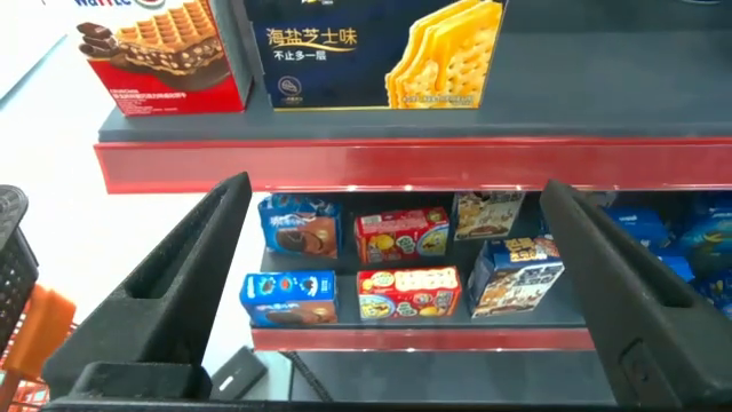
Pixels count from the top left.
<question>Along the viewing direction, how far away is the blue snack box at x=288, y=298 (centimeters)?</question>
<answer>It's about 52.0 cm away.</answer>
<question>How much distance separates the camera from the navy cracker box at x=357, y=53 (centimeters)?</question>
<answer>That's 24.5 cm.</answer>
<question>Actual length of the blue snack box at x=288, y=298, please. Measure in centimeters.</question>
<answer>Around 13.2 cm, longest side.</answer>
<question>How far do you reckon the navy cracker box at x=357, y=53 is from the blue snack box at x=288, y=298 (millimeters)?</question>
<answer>That's roughly 370 mm.</answer>
